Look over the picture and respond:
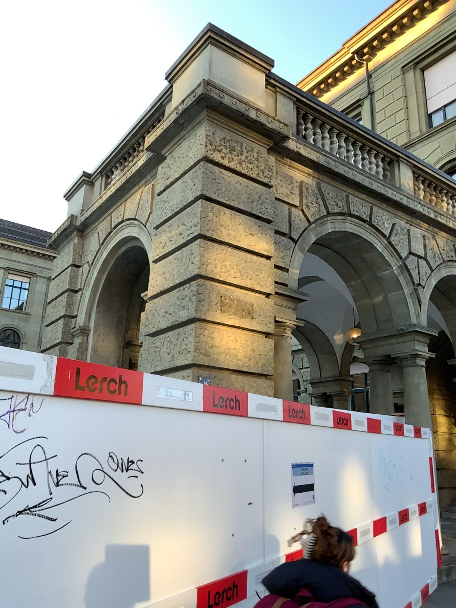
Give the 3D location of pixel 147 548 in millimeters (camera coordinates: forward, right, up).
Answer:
(2254, -355, -1118)

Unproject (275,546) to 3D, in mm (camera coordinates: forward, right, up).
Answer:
(3268, 313, -1605)

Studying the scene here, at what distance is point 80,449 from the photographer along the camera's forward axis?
203 centimetres

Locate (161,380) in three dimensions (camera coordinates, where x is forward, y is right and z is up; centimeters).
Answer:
(248, -32, -40)

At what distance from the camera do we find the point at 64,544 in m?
1.88

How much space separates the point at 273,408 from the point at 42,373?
1937mm

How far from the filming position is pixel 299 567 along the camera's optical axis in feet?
6.13

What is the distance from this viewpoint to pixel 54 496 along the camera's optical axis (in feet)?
6.18

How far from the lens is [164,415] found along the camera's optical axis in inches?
98.0

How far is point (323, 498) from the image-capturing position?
4137mm

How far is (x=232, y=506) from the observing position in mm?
2932

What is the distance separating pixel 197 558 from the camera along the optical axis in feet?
8.44

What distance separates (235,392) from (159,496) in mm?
891

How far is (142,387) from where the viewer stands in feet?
7.81

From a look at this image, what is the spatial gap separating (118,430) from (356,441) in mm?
3203
